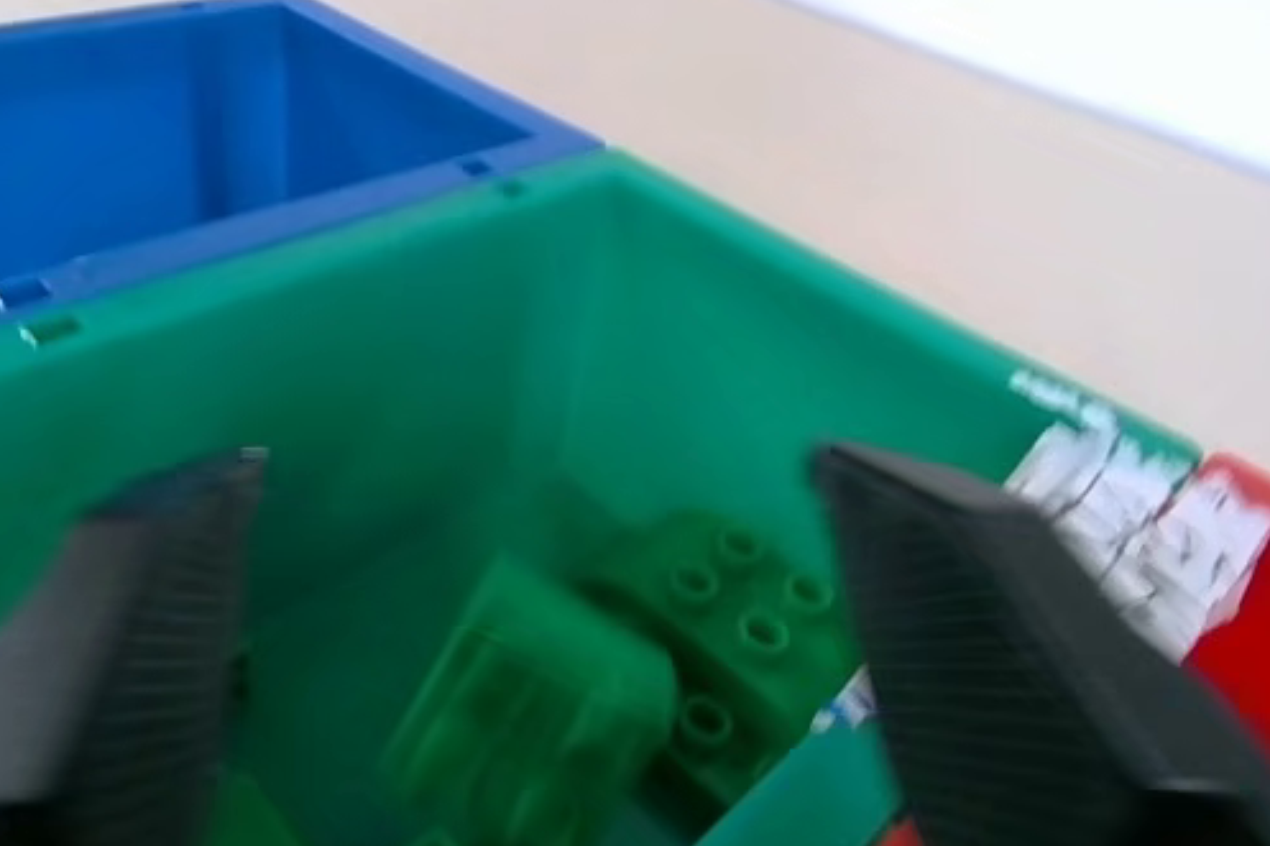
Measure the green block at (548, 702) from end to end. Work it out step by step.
Physical size ≈ 4.1 cm
Edges: (470, 836), (601, 614)
Apparent size = √((601 - 470)² + (836 - 614)²) = 258 px
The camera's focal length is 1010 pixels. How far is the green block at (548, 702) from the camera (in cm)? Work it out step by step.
Depth = focal length · physical size / apparent size = 1010 · 4.1 / 258 = 16.1 cm
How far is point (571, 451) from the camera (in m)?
0.228
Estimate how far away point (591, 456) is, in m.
0.226
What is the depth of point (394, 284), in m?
0.175
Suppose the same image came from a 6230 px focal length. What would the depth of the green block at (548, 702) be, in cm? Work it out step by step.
Depth = focal length · physical size / apparent size = 6230 · 4.1 / 258 = 99.0 cm
